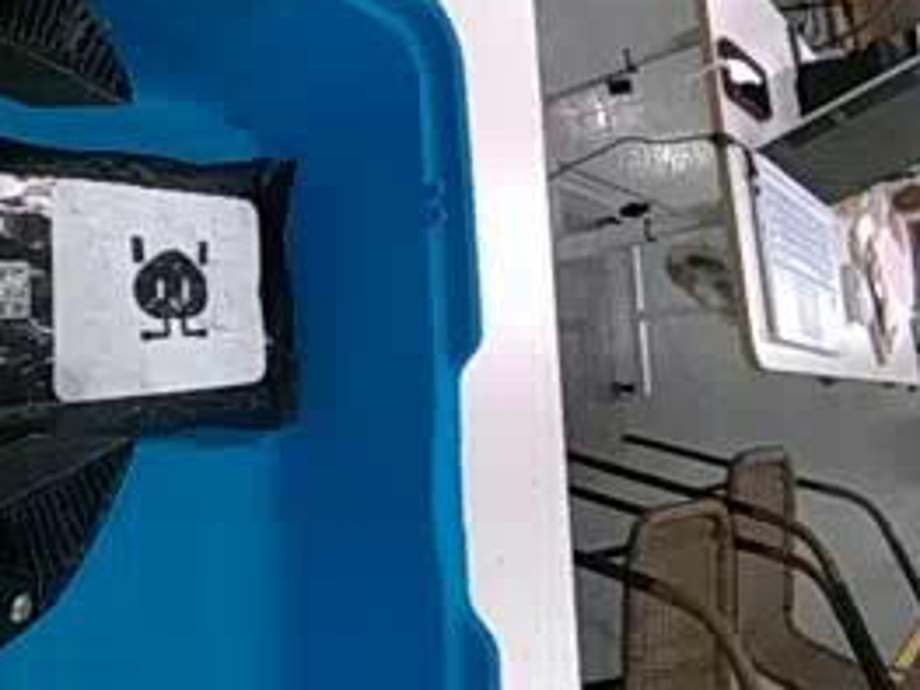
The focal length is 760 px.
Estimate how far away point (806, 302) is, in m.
1.029
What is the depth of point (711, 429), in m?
2.595
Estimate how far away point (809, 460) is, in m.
3.386
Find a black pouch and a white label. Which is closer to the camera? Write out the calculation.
Black pouch: pixel (47, 288), depth ≈ 18.1 cm
White label: pixel (159, 313), depth ≈ 20.2 cm
Comparison: 18.1 < 20.2
Answer: black pouch
